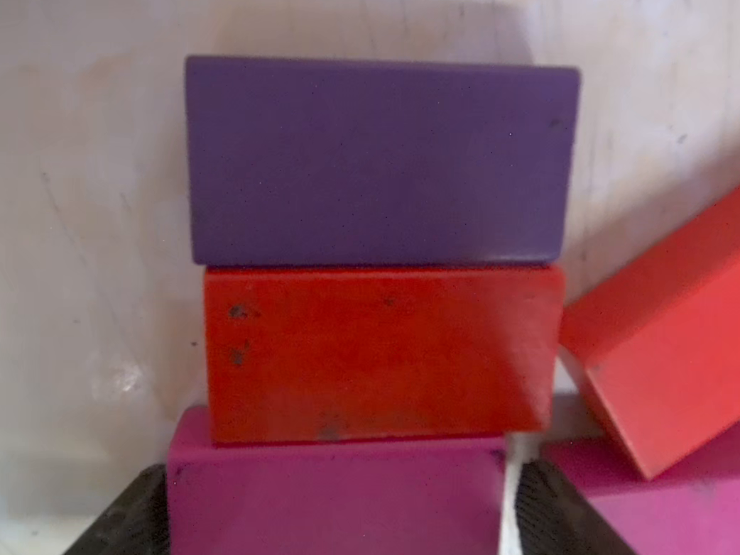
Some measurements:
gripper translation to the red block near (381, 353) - right: 1cm; up: 3cm; back: 0cm
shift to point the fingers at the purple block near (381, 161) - right: 1cm; up: 6cm
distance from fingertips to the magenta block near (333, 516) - 1cm
